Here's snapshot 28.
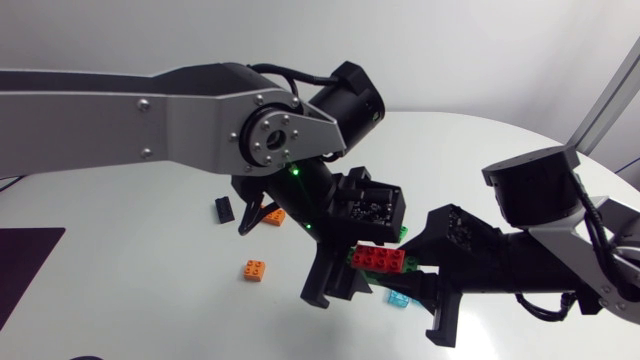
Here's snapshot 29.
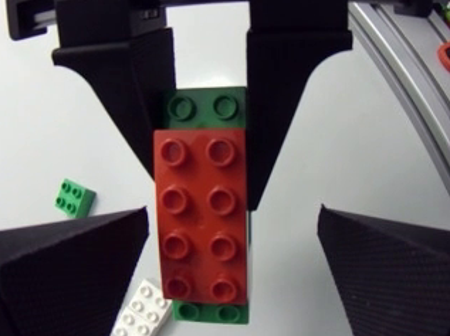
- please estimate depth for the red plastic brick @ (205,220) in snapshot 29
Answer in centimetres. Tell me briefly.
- Looks like 10.3 cm.
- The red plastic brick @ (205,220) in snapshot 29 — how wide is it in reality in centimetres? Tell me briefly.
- Maybe 3.0 cm.
